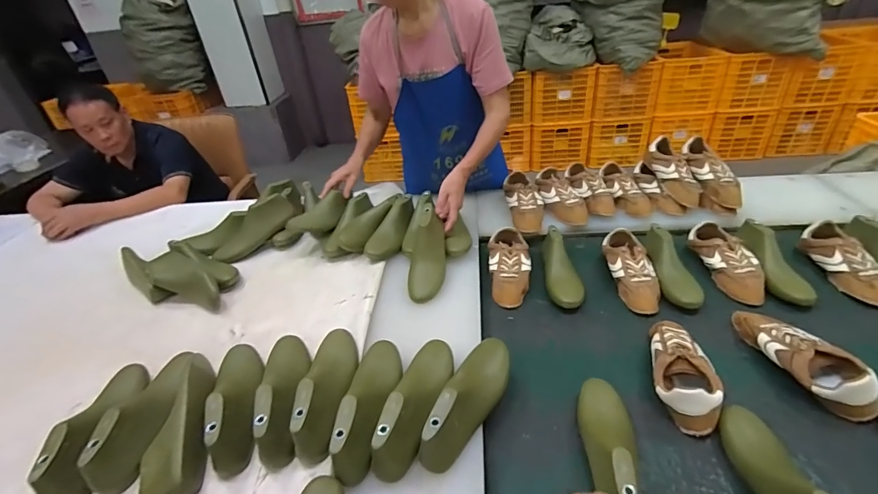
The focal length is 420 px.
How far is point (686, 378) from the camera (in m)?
0.72
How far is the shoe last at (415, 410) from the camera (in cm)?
68.7
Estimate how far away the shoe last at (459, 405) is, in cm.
69.0
